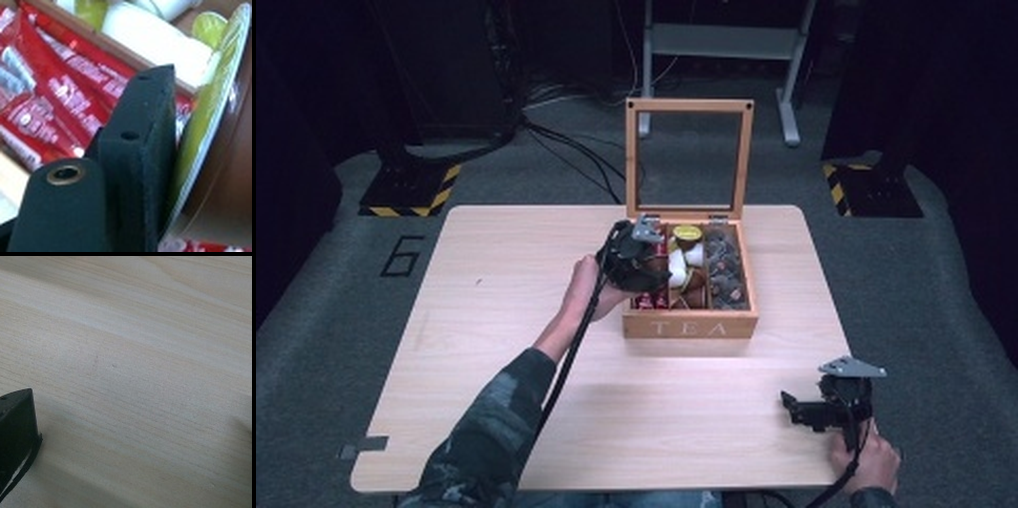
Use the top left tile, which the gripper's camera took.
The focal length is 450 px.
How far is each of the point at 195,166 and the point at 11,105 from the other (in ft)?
0.51

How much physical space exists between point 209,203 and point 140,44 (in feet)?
0.54

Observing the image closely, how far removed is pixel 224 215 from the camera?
0.264 feet

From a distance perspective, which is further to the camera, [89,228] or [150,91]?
[150,91]

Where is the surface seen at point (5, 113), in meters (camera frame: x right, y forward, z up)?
(-0.052, 0.213, 0.006)

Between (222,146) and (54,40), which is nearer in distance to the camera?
(222,146)

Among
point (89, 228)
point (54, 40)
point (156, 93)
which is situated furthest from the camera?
point (54, 40)

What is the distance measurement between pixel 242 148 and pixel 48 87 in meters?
0.14

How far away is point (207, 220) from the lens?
0.266 ft

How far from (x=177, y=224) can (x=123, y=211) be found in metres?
0.01

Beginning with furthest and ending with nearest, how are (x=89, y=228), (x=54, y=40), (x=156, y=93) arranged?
(x=54, y=40) > (x=156, y=93) > (x=89, y=228)

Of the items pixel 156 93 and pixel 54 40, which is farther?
pixel 54 40

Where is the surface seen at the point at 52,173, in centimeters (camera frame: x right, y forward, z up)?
(-1.1, 7.4, -0.7)

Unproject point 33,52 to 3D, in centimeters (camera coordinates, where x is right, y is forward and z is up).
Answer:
(-4.1, 21.4, 3.4)

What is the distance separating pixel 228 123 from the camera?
75 millimetres

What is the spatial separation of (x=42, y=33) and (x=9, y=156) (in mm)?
66

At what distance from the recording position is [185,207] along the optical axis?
0.08 meters

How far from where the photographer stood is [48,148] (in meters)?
0.20

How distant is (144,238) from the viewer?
0.08 metres

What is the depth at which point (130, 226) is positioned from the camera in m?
0.08

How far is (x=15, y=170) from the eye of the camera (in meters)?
0.20

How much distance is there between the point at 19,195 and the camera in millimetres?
194
